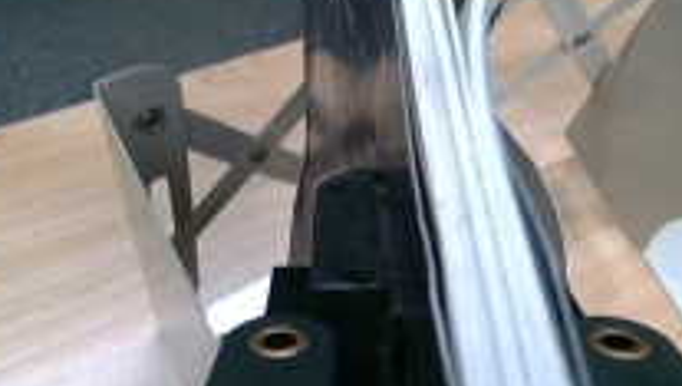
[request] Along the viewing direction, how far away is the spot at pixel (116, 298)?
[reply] The camera is 33.0 centimeters from the spot at pixel (116, 298).
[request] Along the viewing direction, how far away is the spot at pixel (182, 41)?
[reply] The camera is 123.8 centimeters from the spot at pixel (182, 41).
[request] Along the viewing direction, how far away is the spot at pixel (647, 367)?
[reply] The camera is 7.0 centimeters from the spot at pixel (647, 367).
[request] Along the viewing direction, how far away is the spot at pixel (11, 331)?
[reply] The camera is 31.6 centimeters from the spot at pixel (11, 331).
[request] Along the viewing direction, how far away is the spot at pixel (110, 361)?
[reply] The camera is 31.5 centimeters from the spot at pixel (110, 361).
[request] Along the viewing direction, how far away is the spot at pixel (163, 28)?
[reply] The camera is 124.9 centimeters from the spot at pixel (163, 28).
